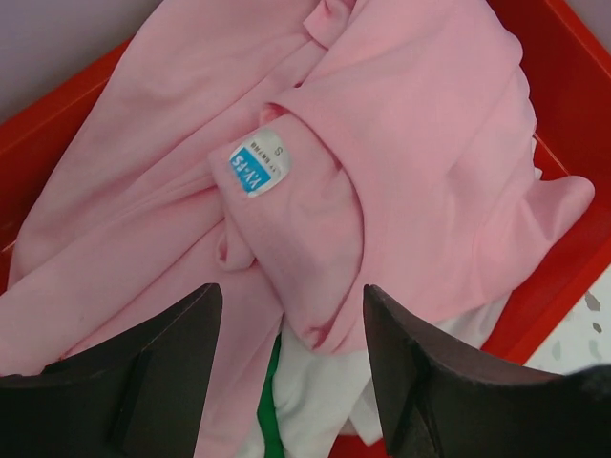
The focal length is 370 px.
Camera distance of the surface at <52, 317>? (Unit: inches) Just the number. -> 7.3
Check which of the surface at <542, 254> and the surface at <120, 57> is farther from the camera. -> surface at <542, 254>
the depth at the surface at <569, 333>? (Unit: inches) Just the number. -> 12.5
